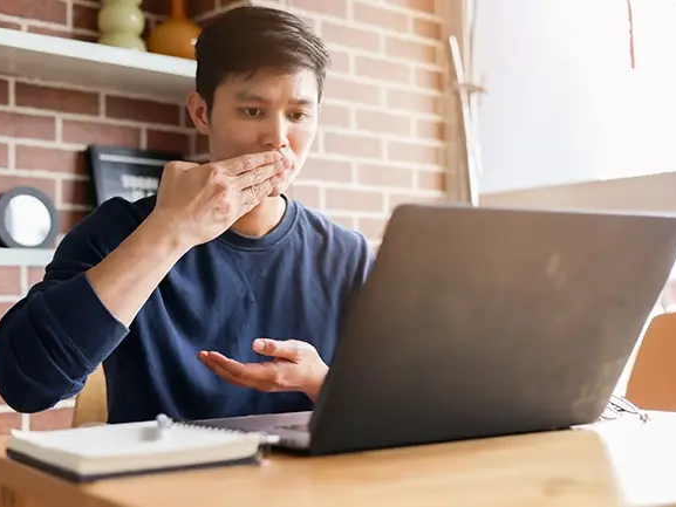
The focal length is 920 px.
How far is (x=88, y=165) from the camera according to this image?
231 cm

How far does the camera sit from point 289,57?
138cm

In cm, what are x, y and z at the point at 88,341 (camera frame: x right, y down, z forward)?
(-28, 10, 103)

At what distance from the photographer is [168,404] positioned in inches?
53.3

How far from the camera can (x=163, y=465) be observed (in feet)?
2.42

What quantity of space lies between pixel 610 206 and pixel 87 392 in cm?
135

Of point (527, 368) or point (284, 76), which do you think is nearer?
point (527, 368)

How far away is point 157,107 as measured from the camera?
2.44 metres

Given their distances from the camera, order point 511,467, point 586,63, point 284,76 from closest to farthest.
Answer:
point 511,467 < point 284,76 < point 586,63

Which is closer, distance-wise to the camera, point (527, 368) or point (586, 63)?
point (527, 368)

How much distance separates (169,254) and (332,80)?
4.56 ft

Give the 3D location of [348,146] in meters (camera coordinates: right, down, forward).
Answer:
(0.03, -0.28, 2.45)

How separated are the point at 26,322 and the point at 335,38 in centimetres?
154

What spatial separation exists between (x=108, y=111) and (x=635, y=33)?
4.36 ft

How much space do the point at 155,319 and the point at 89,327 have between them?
0.34 metres

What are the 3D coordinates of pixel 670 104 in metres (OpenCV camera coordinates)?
(0.79, -0.35, 2.18)

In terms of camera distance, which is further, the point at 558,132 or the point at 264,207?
the point at 558,132

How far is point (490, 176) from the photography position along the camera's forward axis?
2.60 metres

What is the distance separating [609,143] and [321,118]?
74cm

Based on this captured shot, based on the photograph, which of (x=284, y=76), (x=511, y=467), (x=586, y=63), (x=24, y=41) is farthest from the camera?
(x=586, y=63)

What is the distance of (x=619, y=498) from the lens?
636 millimetres

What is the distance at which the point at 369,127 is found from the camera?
2.49 metres

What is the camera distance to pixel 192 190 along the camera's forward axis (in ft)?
3.77
